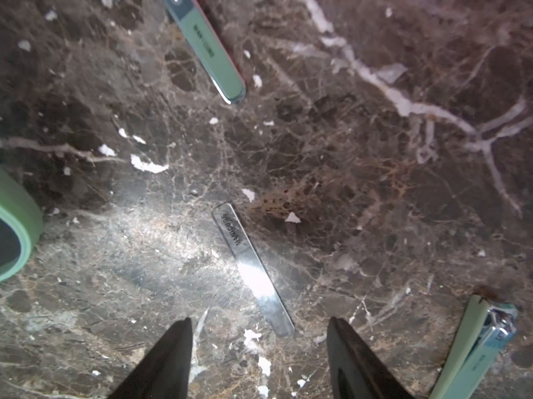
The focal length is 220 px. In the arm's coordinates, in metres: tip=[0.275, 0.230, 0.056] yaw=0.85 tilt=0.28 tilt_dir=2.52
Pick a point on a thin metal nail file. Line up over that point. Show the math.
Thin metal nail file: pixel (252, 269)
Spot straight below the gripper: (259, 278)
Error right in the image ~ -0.005 m
Error up in the image ~ 0.007 m
Image right, in the arm's axes = (cos(yaw), sin(yaw)) = (cos(0.85), sin(0.85)) = (0.660, 0.751)
Image up, in the arm's axes = (-sin(yaw), cos(yaw)) = (-0.751, 0.660)
Move = error right * image right + error up * image up = -0.005 * (0.660, 0.751) + 0.007 * (-0.751, 0.660) = (-0.009, 0.001) m
Target = tip + move = (0.275, 0.230) + (-0.009, 0.001) = (0.266, 0.231) m
Length of the move = sqrt((-0.009)**2 + 0.001**2) = 0.009 m
Lined up already (within 0.02 m)? 0.009 < 0.02, so yes
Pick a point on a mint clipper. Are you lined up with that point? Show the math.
Mint clipper: pixel (214, 56)
Spot straight below the gripper: (259, 278)
Error right in the image ~ -0.022 m
Error up in the image ~ 0.113 m
Image right, in the arm's axes = (cos(yaw), sin(yaw)) = (cos(0.85), sin(0.85)) = (0.660, 0.751)
Image up, in the arm's axes = (-sin(yaw), cos(yaw)) = (-0.751, 0.660)
Move = error right * image right + error up * image up = -0.022 * (0.660, 0.751) + 0.113 * (-0.751, 0.660) = (-0.099, 0.058) m
Target = tip + move = (0.275, 0.230) + (-0.099, 0.058) = (0.176, 0.288) m
Length of the move = sqrt((-0.099)**2 + 0.058**2) = 0.115 m
Lined up (within 0.02 m)? 0.115 >= 0.02, so no
